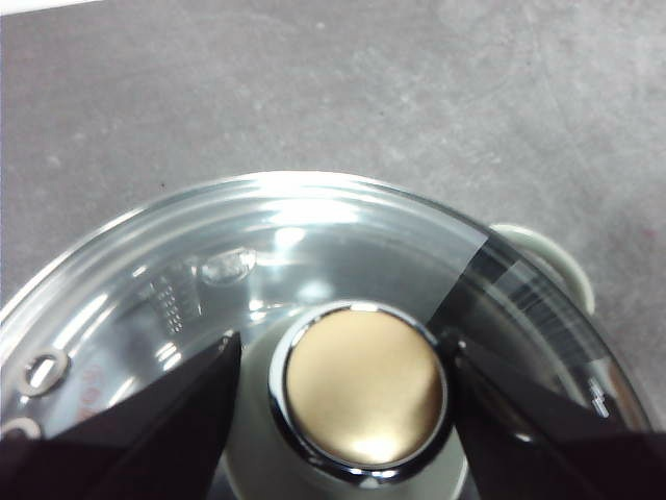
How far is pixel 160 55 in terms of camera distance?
0.482 metres

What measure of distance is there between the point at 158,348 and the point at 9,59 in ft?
1.346

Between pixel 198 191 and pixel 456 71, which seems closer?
pixel 198 191

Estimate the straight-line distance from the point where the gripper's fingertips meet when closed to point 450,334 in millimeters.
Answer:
33

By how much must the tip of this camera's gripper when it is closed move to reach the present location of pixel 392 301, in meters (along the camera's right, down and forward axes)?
(0.025, -0.003, 0.091)

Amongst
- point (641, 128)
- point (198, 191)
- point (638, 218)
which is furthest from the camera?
point (641, 128)

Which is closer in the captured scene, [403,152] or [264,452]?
[264,452]

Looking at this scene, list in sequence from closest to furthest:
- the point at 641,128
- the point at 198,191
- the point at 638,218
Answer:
the point at 198,191 → the point at 638,218 → the point at 641,128

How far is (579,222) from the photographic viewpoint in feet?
1.400

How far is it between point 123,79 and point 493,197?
1.200ft

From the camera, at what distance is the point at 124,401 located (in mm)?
92

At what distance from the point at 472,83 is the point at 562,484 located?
51.7cm

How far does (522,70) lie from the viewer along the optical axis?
0.557 m

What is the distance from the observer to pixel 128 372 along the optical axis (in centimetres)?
19.2

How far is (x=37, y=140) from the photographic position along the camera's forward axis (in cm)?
39.8

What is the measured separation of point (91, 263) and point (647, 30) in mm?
774

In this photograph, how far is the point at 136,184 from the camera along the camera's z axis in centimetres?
38.3

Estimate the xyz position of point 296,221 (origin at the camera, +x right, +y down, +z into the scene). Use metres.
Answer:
(-0.021, -0.014, 0.218)

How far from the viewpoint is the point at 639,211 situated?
1.457ft

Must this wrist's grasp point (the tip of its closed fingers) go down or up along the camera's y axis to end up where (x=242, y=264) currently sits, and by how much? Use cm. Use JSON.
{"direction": "up", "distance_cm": 2.1}

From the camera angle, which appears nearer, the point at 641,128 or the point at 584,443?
the point at 584,443

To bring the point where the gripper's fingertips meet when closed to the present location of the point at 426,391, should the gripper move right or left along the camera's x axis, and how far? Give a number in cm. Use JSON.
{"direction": "right", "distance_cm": 2.1}

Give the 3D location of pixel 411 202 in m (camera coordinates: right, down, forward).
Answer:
(0.033, -0.023, 0.223)

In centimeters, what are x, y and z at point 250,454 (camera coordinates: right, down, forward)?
(-2.3, 5.1, 12.0)

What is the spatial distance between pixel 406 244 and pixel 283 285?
0.061 meters

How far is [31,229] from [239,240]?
0.739 feet

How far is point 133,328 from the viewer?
19.3 cm
